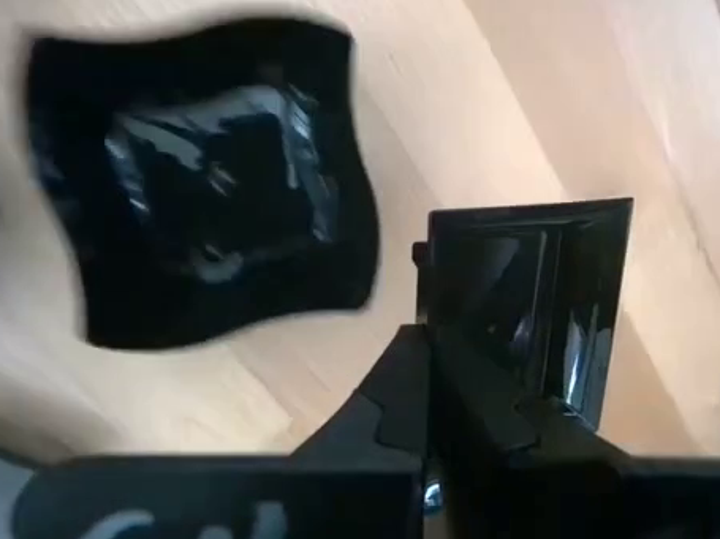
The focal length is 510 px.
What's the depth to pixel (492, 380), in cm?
Approximately 7.7 centimetres.
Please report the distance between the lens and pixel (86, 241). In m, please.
Approximately 0.142 metres.
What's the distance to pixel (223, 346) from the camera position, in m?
Approximately 0.188 metres.
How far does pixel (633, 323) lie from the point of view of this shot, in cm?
Approximately 22.0 centimetres.
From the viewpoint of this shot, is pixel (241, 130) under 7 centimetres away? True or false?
False.
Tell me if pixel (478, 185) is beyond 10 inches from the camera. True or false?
False.
